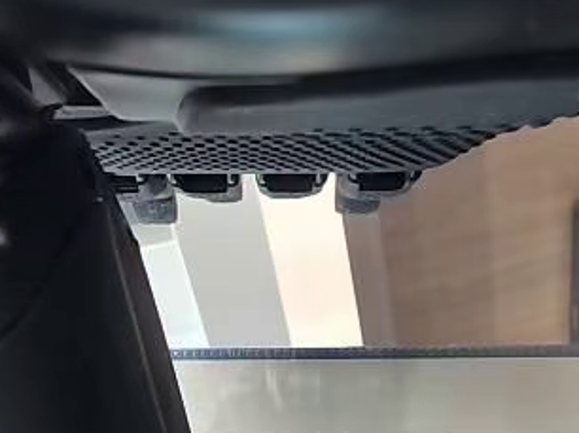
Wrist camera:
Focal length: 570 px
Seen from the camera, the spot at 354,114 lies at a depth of 6.5 cm.
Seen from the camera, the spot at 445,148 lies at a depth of 8.4 cm.
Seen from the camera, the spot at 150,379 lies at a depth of 6.6 cm.
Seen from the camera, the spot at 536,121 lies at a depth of 7.3 cm.
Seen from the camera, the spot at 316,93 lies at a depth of 6.0 cm.
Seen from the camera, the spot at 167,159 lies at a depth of 8.6 cm.
